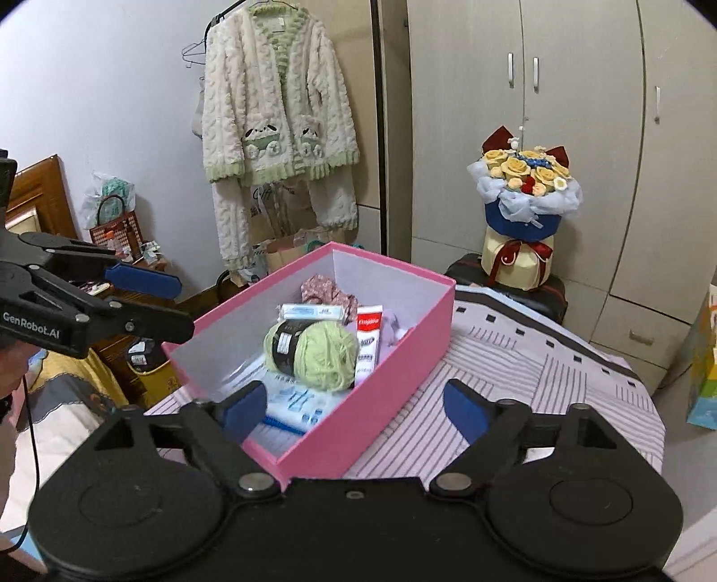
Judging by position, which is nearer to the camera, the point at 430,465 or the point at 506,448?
the point at 506,448

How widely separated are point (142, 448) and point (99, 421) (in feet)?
3.09

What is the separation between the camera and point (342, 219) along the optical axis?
1.34 meters

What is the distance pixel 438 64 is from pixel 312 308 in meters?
0.85

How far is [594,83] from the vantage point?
0.54 m

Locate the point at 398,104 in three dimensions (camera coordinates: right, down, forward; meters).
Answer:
(0.165, -0.773, 1.073)

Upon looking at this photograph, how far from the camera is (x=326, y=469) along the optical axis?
27.4 cm

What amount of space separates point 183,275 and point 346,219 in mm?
885

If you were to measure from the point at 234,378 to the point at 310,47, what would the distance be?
3.626 feet

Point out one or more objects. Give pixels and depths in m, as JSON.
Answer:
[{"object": "striped sheet", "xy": [529, 381], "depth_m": 0.389}]

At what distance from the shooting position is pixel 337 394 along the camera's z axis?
369 millimetres

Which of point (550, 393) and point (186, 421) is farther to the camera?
point (550, 393)

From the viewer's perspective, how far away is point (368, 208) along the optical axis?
1.34 meters

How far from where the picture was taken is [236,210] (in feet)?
3.43

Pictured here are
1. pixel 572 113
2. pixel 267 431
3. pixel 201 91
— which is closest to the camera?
pixel 267 431

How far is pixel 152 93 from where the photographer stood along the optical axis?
1.02m

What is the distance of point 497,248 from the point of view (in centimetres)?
77.5

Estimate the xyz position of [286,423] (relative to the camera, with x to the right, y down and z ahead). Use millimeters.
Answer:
(-73, 120, 338)
